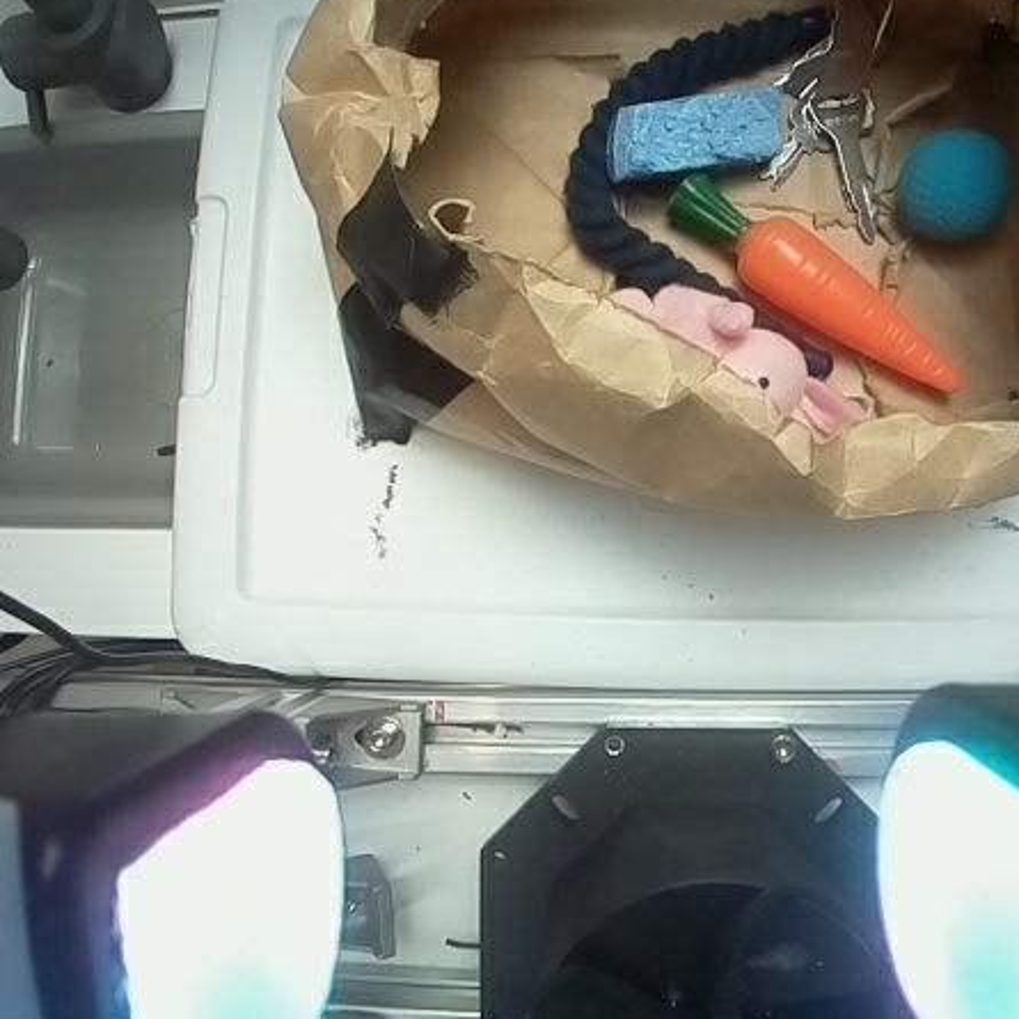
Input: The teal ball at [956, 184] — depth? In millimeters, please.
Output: 265 millimeters
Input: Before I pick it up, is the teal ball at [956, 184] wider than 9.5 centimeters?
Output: no
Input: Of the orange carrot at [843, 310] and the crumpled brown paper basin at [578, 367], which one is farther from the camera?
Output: the orange carrot
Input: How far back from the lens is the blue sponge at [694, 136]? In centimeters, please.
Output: 27.4 centimeters
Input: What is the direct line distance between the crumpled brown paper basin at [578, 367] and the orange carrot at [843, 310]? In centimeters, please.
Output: 14.1 centimeters
